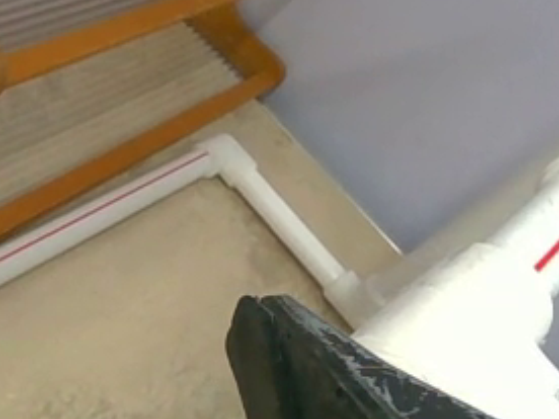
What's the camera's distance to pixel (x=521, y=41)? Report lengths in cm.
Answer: Pixel (x=521, y=41) sits about 84.3 cm away.
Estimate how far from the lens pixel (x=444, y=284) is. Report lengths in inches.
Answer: Approximately 9.0 in.
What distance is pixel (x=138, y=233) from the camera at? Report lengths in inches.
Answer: 28.5 in from the camera.
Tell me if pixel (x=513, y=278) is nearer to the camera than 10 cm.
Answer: No
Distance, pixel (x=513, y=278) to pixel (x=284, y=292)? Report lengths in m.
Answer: The distance is about 0.548 m.
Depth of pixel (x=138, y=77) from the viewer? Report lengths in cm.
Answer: About 84.5 cm.
